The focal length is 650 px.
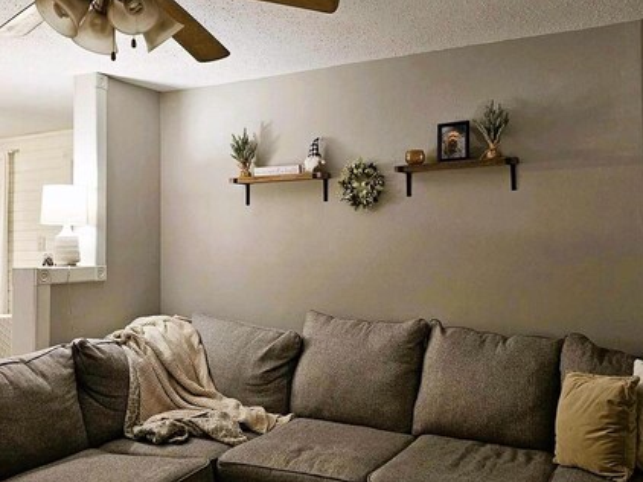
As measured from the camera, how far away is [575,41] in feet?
11.1

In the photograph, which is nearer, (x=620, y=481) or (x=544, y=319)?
(x=620, y=481)

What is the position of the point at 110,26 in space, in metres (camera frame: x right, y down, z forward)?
(-0.66, -0.67, 2.03)

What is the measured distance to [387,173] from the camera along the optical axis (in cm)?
391

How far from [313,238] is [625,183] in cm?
183

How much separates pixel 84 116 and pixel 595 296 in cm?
320

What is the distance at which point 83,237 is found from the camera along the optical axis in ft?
13.9

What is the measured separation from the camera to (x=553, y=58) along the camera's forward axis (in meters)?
3.45

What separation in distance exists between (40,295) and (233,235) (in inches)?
49.8

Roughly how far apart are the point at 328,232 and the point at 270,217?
44 cm

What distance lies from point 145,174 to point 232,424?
79.6 inches

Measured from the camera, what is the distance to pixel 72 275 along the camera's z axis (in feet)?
12.9

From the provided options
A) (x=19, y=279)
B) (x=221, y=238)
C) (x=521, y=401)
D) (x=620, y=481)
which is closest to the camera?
(x=620, y=481)

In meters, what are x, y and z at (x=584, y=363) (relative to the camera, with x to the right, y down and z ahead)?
(1.22, 0.57, 3.03)

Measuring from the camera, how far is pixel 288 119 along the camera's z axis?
423 cm

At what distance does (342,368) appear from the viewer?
356 centimetres

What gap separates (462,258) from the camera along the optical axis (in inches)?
145

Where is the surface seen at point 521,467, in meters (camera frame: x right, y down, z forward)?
(0.84, 0.94, 2.75)

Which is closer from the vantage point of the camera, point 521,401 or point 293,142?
point 521,401

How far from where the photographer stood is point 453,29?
340cm

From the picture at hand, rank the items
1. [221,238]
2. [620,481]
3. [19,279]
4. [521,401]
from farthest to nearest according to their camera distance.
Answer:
[221,238], [19,279], [521,401], [620,481]

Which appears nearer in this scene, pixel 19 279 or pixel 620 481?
pixel 620 481

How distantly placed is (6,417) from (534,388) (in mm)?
2344
